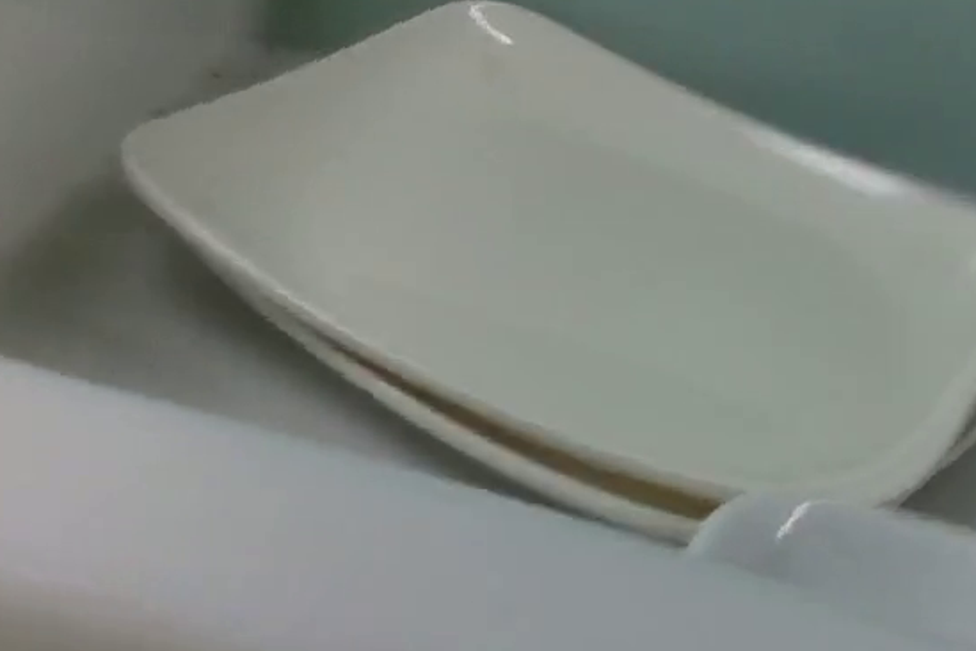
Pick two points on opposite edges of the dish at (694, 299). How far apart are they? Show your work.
Real size ≈ 24.6 cm
Edges: (230, 96), (969, 416)
Size in pixels = √((969 - 230)² + (416 - 96)²) = 805 px
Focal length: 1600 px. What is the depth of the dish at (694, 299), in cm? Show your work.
Distance = focal length × real size / size in pixels = 1600 × 24.6 / 805 = 48.9 cm
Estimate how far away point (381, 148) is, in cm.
52.1
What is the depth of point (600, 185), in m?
0.544
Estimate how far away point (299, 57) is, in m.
0.631
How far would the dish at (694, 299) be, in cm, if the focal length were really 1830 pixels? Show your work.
Distance = focal length × real size / size in pixels = 1830 × 24.6 / 805 = 55.9 cm
